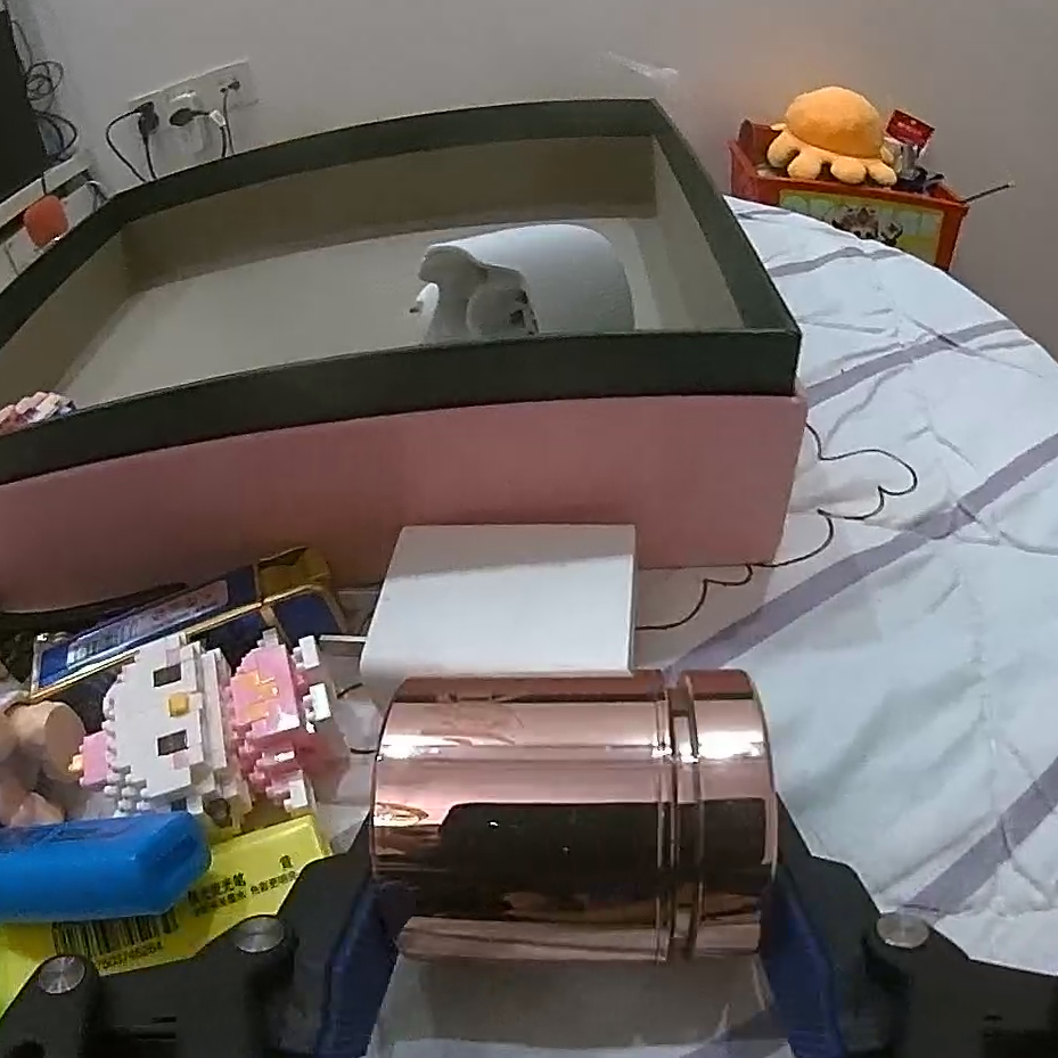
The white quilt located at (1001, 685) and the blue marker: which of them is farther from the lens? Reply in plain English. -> For the white quilt versus the blue marker, the deeper object is the white quilt.
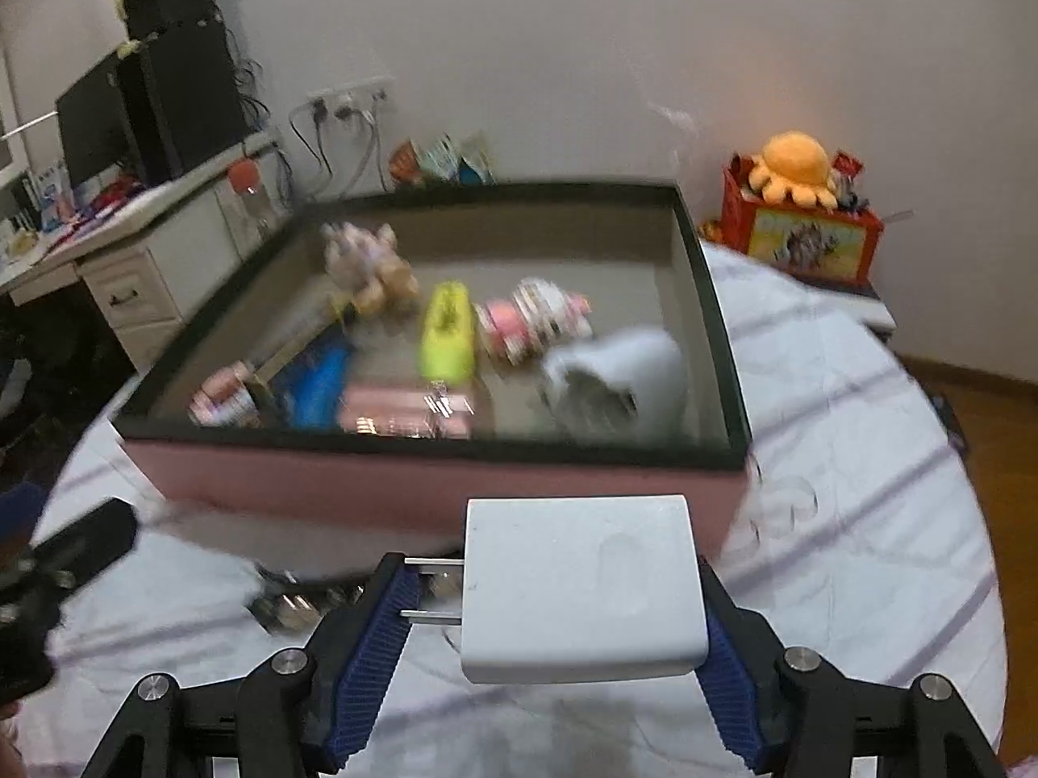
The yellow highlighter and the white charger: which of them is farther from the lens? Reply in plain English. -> For the yellow highlighter versus the white charger, the deeper object is the yellow highlighter.
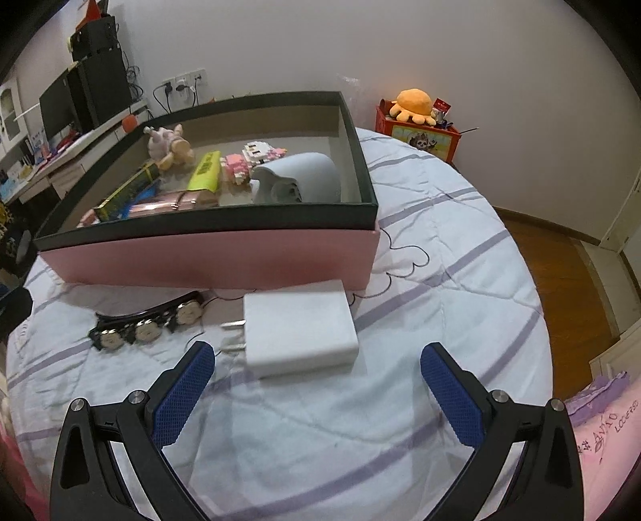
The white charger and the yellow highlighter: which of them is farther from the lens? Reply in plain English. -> For the white charger versus the yellow highlighter, the deeper object is the yellow highlighter.
